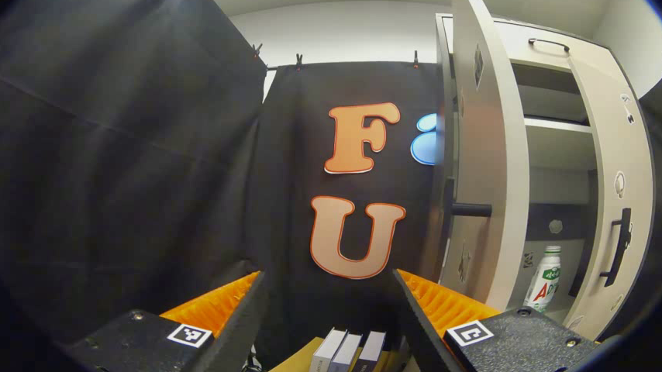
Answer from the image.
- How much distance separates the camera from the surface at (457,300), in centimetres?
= 10.5
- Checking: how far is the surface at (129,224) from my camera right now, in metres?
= 0.429
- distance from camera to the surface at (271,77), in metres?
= 1.108
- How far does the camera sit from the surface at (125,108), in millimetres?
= 388
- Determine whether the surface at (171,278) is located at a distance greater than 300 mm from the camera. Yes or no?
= yes
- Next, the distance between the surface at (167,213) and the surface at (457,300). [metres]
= 0.671
